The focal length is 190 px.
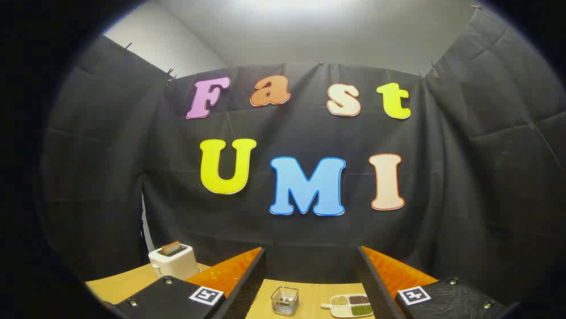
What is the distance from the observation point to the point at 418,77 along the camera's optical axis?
848 millimetres

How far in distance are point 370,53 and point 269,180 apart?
2046mm

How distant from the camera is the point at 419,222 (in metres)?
0.654

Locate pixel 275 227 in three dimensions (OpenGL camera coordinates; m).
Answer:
(-0.040, -0.347, -0.783)

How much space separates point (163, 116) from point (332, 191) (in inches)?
48.50

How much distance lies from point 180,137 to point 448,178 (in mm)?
1433

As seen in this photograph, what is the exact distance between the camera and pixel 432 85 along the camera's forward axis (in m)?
0.729

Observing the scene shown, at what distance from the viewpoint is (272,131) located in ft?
2.958

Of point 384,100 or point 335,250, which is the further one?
point 384,100

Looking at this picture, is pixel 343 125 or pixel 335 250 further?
pixel 343 125

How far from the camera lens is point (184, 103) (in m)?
1.078

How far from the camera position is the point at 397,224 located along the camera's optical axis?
681 mm

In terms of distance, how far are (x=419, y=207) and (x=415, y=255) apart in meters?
0.278

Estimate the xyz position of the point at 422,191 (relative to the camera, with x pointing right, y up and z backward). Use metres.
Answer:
(0.650, -0.158, -0.687)

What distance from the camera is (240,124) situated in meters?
0.946

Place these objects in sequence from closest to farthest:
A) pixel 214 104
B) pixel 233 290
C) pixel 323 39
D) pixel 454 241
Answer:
pixel 233 290 → pixel 454 241 → pixel 214 104 → pixel 323 39

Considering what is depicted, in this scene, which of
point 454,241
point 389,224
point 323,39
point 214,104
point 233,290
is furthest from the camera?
point 323,39

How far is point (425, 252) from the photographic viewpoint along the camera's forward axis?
1.871 feet

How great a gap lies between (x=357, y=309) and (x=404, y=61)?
2.541 meters

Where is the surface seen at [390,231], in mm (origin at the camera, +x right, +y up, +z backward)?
(479, -369, -679)

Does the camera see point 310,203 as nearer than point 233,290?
No

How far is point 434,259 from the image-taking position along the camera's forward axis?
50.9cm

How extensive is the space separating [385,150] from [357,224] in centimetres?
41.5
